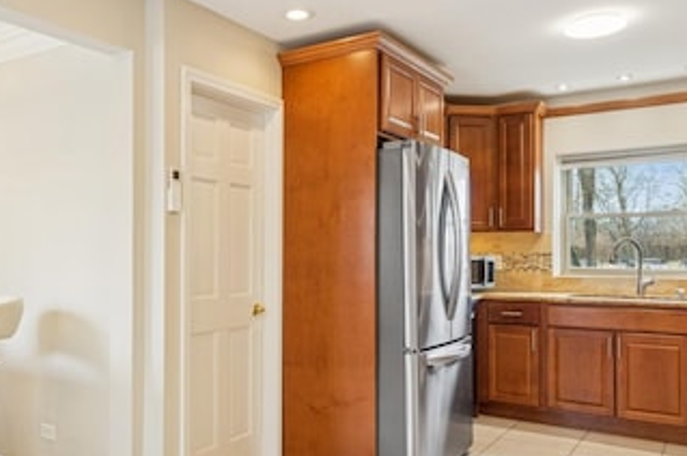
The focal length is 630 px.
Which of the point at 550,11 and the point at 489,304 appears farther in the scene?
the point at 489,304

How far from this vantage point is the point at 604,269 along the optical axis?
5.07 metres

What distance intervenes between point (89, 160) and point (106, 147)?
0.16m

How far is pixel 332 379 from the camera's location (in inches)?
138

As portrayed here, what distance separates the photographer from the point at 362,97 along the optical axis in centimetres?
347

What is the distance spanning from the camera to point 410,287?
11.1 ft

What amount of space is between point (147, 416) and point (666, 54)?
3721 mm

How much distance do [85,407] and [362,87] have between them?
2227mm

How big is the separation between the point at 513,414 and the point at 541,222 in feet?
4.93

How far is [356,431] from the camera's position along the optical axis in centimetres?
342

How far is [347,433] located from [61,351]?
160cm

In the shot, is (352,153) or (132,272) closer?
(132,272)

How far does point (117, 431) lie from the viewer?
2.88m

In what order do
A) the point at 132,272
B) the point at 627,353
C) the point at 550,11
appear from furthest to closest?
1. the point at 627,353
2. the point at 550,11
3. the point at 132,272

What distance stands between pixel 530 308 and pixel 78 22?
346cm

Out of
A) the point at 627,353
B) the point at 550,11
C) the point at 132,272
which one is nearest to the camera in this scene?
the point at 132,272

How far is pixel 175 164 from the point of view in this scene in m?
2.96

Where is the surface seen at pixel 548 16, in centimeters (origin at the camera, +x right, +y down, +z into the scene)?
(104, -109, 348)

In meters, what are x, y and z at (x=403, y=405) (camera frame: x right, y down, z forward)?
(0.31, 0.94, 3.34)

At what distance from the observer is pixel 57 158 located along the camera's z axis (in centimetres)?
327

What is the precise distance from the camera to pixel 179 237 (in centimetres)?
298

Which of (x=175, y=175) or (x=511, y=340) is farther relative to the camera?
(x=511, y=340)

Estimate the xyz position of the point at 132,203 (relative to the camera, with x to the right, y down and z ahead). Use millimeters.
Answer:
(-978, -112, 2851)
